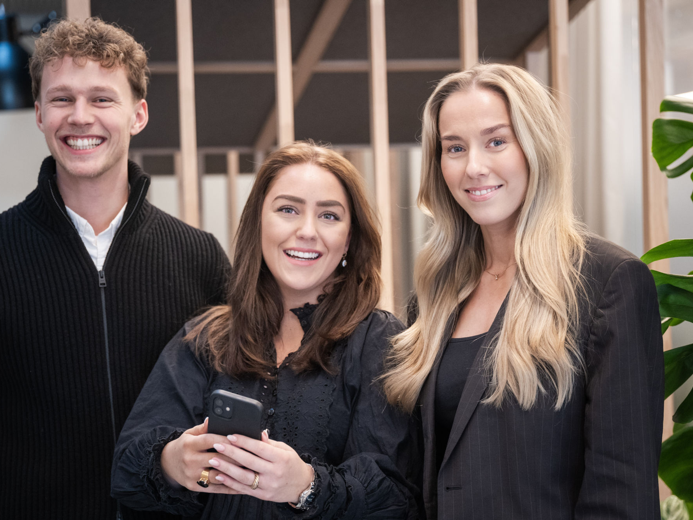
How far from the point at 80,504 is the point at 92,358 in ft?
1.18

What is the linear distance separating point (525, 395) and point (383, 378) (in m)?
0.35

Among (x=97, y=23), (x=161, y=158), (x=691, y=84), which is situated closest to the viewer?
(x=97, y=23)

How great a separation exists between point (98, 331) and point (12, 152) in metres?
2.78

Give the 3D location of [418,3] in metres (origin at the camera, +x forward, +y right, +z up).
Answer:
(2.76, 0.28, 1.01)

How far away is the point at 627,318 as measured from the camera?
127 centimetres

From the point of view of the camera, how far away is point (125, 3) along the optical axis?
246 centimetres

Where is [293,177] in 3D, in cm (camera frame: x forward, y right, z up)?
(170, -13, 20)

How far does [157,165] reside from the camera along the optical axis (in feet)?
17.9

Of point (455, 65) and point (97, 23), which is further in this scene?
point (455, 65)

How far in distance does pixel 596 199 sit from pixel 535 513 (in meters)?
2.92

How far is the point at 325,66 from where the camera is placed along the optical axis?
337 centimetres

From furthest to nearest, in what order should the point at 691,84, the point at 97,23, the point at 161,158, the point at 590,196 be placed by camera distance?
1. the point at 161,158
2. the point at 590,196
3. the point at 691,84
4. the point at 97,23

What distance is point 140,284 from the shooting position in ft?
6.05

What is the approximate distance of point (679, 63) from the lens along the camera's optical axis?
327cm

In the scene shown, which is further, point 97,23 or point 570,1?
point 570,1

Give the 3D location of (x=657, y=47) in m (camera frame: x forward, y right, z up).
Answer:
(2.53, 1.12, 0.76)

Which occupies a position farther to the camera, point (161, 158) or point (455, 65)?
point (161, 158)

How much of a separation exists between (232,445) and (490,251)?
0.73 metres

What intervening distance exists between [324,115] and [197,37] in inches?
58.2

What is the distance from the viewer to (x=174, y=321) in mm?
1864

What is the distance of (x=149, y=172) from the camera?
5.49 metres

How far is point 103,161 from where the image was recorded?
1.80m
